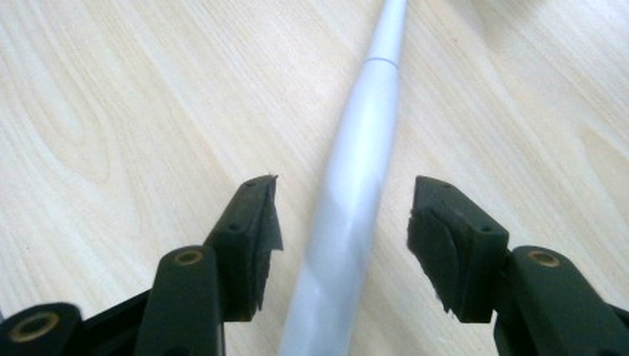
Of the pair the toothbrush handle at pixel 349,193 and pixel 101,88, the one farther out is pixel 101,88.
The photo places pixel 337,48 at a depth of 15.6 centimeters.
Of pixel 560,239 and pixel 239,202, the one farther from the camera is pixel 560,239.
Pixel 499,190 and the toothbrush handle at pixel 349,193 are 7.1 centimeters apart.
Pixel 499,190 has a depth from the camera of 14.5 centimeters.
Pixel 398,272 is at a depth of 14.0 centimeters.
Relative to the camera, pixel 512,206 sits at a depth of 14.4 centimeters.
